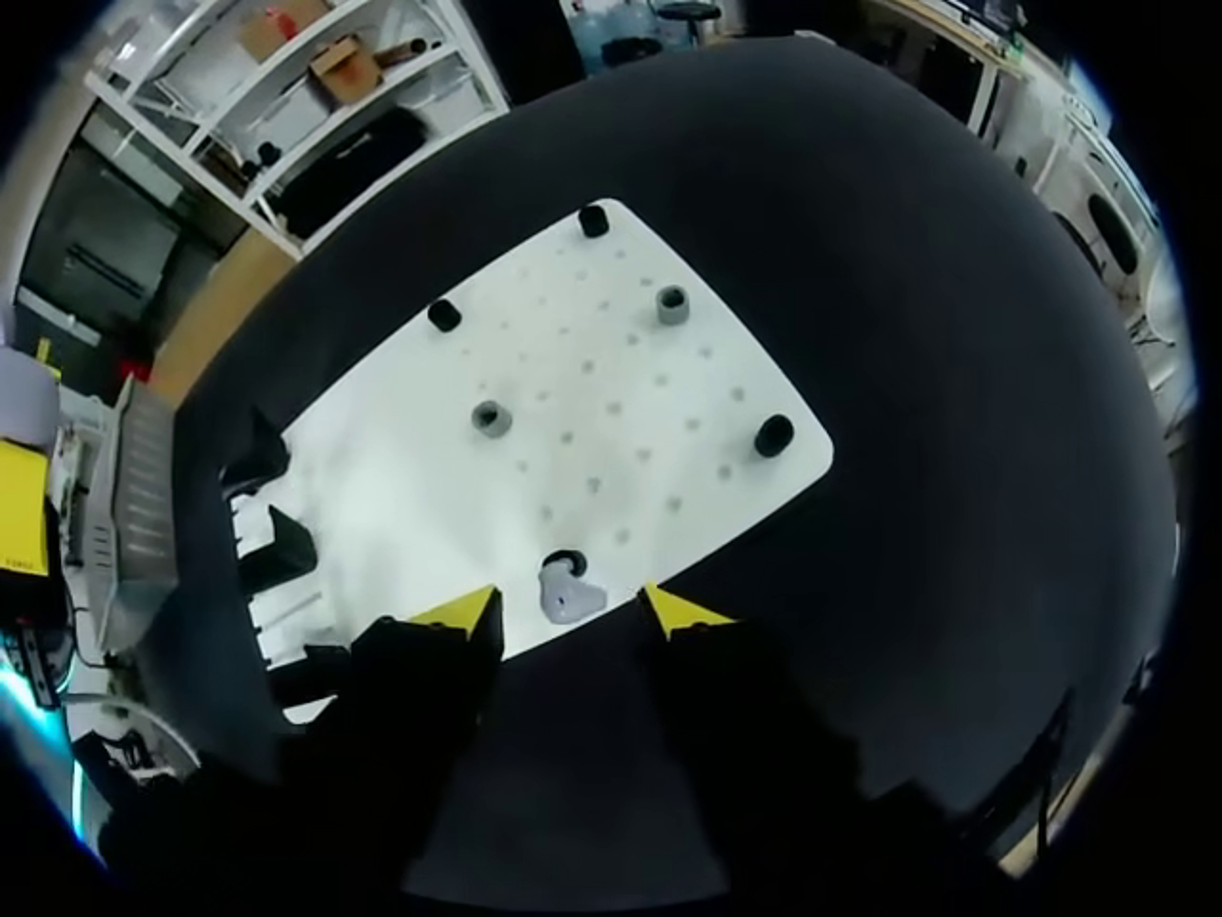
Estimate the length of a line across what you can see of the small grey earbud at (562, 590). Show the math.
Physical size ≈ 1.3 cm
Endpoints: (540, 604), (583, 578)
Size in pixels = sqrt((583 - 540)^2 + (604 - 578)^2) = 50 px
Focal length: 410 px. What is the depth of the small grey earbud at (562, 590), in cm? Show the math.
Distance = focal length * physical size / size in pixels = 410 * 1.3 / 50 = 10.7 cm
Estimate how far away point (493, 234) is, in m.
0.194
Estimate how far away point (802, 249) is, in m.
0.148
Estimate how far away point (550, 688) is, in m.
0.128
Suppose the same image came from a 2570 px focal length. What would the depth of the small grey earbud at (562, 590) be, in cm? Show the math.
Distance = focal length * physical size / size in pixels = 2570 * 1.3 / 50 = 66.8 cm
